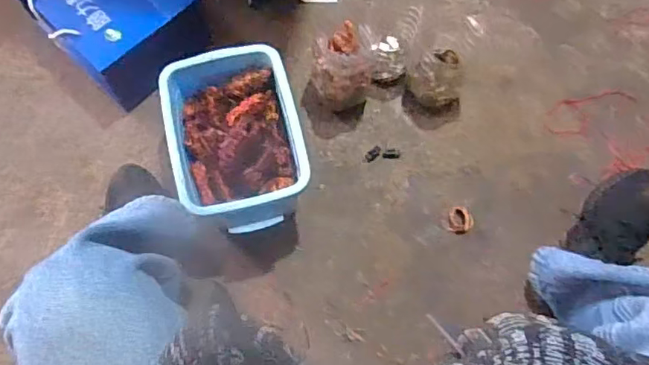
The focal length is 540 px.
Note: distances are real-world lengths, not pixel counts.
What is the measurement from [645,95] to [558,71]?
0.163m

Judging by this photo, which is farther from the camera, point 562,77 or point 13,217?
point 562,77

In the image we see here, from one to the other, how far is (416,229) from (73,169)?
0.617 m

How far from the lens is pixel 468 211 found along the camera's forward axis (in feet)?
3.038

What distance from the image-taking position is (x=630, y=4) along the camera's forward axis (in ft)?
3.556

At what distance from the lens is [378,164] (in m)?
0.968

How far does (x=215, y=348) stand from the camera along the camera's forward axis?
0.165 meters

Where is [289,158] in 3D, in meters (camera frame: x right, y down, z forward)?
(-0.054, -0.037, 0.840)

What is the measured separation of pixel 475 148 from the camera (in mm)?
977

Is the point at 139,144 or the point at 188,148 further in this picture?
the point at 139,144

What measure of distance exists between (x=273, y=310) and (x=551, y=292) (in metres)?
0.417

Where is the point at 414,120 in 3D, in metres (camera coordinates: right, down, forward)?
(0.167, -0.115, 1.014)

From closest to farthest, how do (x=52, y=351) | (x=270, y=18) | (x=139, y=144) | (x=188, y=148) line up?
1. (x=52, y=351)
2. (x=188, y=148)
3. (x=139, y=144)
4. (x=270, y=18)

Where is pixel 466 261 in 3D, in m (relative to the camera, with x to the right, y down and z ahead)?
(0.241, 0.134, 0.924)

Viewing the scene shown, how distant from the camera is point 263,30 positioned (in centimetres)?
107.6

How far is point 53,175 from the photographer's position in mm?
953

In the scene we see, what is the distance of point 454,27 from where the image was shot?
1047mm

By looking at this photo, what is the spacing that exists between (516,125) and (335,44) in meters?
0.365

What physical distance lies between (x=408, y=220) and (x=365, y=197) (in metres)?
0.083

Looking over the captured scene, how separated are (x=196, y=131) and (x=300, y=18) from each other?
34.5cm

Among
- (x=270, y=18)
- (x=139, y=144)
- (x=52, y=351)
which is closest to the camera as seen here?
(x=52, y=351)

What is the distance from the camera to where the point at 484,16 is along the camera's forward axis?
3.433ft

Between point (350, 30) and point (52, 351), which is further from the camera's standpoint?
point (350, 30)
